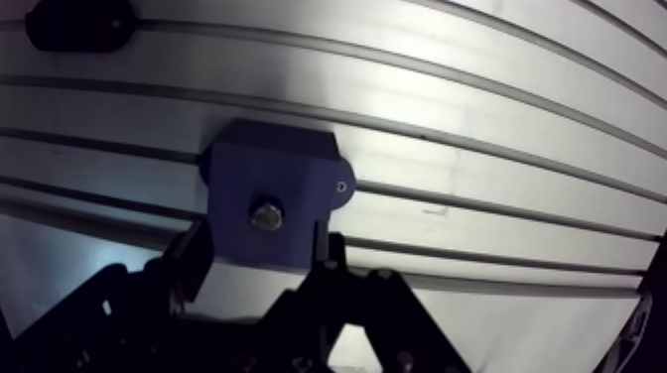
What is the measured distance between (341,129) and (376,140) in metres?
0.027

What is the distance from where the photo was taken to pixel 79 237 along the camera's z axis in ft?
0.940

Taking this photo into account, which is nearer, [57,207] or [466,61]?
[466,61]

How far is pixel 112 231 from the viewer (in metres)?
0.295

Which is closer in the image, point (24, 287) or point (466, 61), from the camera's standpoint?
point (466, 61)

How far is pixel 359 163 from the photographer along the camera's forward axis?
286 mm

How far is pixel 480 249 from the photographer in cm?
32.2

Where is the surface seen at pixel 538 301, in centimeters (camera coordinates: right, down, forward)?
(21.5, 10.7, 33.9)

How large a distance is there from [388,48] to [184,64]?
14.8 centimetres

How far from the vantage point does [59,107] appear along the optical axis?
0.253 m

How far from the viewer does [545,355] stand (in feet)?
1.233

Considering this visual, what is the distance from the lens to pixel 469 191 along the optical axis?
30.0 cm

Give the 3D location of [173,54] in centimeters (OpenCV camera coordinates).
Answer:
(-11.4, -10.4, 24.7)

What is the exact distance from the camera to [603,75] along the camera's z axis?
266 millimetres

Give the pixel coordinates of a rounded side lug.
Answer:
(340, 186)

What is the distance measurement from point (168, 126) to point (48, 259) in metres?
0.194

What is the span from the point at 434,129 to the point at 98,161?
0.893ft
